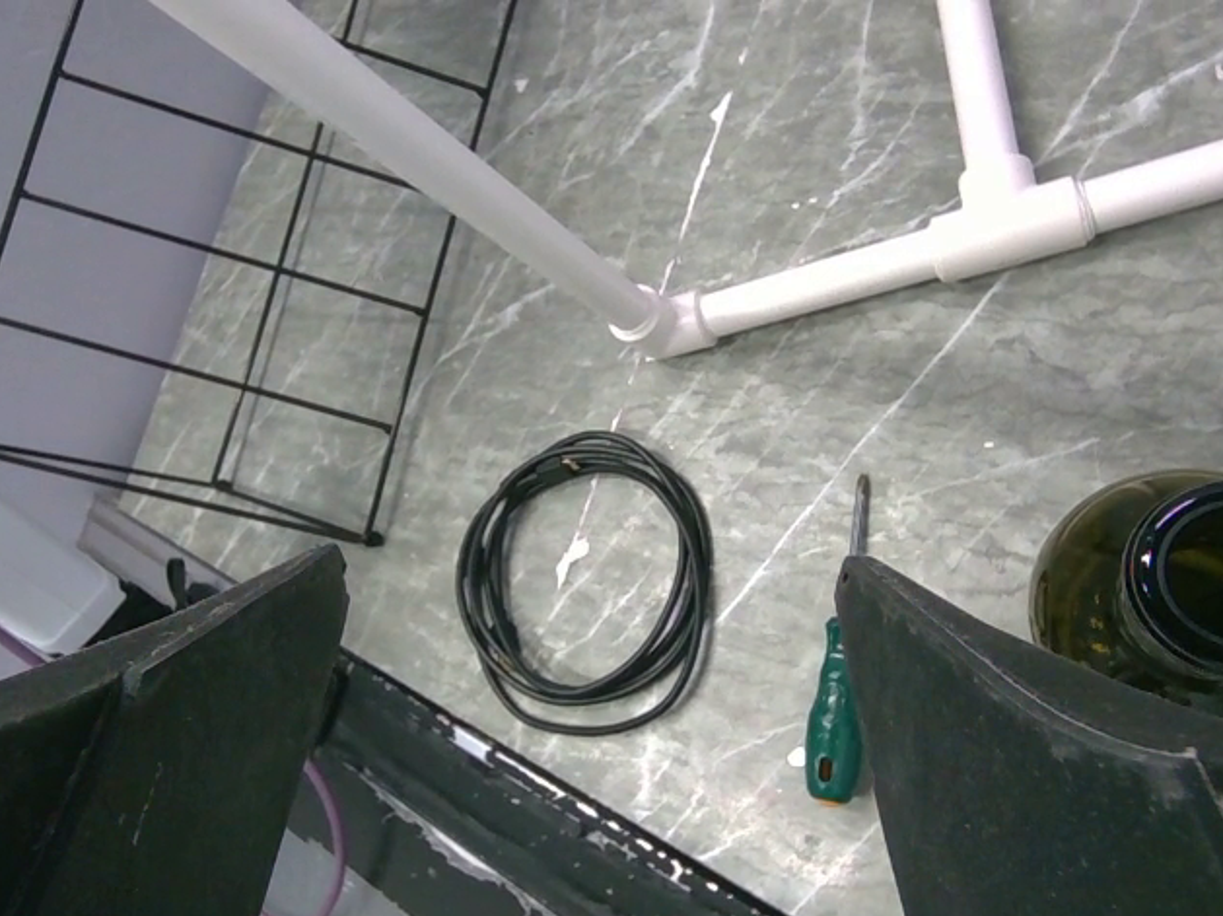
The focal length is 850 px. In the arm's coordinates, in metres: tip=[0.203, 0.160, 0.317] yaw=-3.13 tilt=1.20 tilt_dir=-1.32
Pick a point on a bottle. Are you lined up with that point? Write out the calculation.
Bottle: pixel (1202, 592)
Where the gripper would land if lowered straight down: (945, 644)
Offset right in the image: about 0.091 m
Offset up in the image: about -0.007 m, ignoring height (the point only appears above the landing spot because of the viewpoint)
Image right, in the arm's axes = (cos(yaw), sin(yaw)) = (cos(-3.13), sin(-3.13)) = (-1.000, -0.012)
Image up, in the arm's axes = (-sin(yaw), cos(yaw)) = (0.012, -1.000)
Move = offset right * image right + offset up * image up = 0.091 * (-1.000, -0.012) + (-0.007) * (0.012, -1.000) = (-0.091, 0.006) m
Target = tip + move = (0.203, 0.160) + (-0.091, 0.006) = (0.112, 0.166) m
Length of the move = sqrt((-0.091)^2 + 0.006^2) = 0.091 m
Lined up (within 0.02 m)? 0.091 >= 0.02, so no
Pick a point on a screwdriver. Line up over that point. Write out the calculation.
Screwdriver: pixel (831, 724)
Where the gripper would land if lowered straight down: (945, 644)
Offset right in the image: about -0.050 m
Offset up in the image: about -0.036 m
Image right, in the arm's axes = (cos(yaw), sin(yaw)) = (cos(-3.13), sin(-3.13)) = (-1.000, -0.012)
Image up, in the arm's axes = (-sin(yaw), cos(yaw)) = (0.012, -1.000)
Move = offset right * image right + offset up * image up = -0.050 * (-1.000, -0.012) + (-0.036) * (0.012, -1.000) = (0.050, 0.037) m
Target = tip + move = (0.203, 0.160) + (0.050, 0.037) = (0.253, 0.197) m
Length of the move = sqrt(0.050^2 + 0.037^2) = 0.062 m
Lined up already (within 0.02 m)? 0.062 >= 0.02, so no
